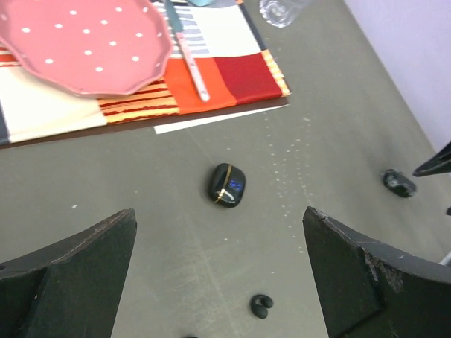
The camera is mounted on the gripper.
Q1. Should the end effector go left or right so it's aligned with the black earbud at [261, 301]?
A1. Right, no doubt.

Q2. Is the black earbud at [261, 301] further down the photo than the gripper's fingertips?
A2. Yes.

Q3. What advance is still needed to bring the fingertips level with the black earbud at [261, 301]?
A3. Roughly 1.0 inches.

